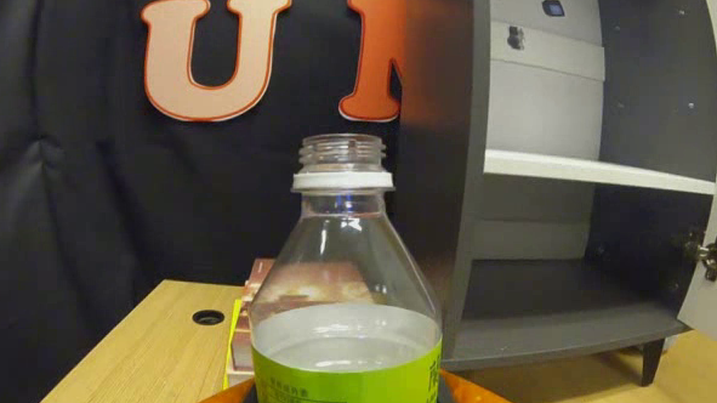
From the lens, the wooden table near <142, 385> is about 40 cm away.
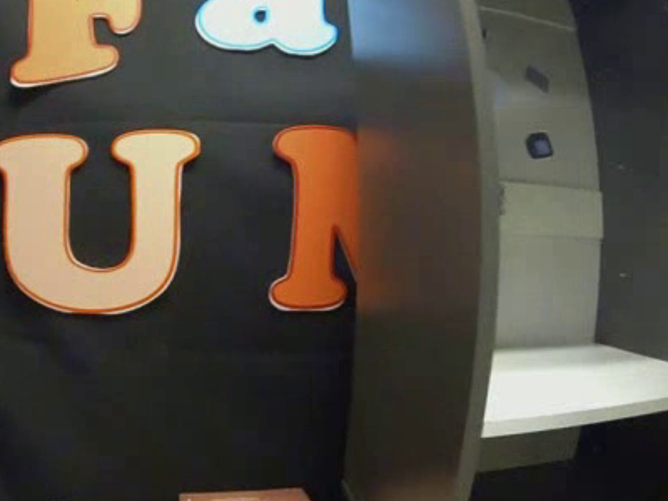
From the lens, the grey cabinet near <414, 232> is about 50 cm away.
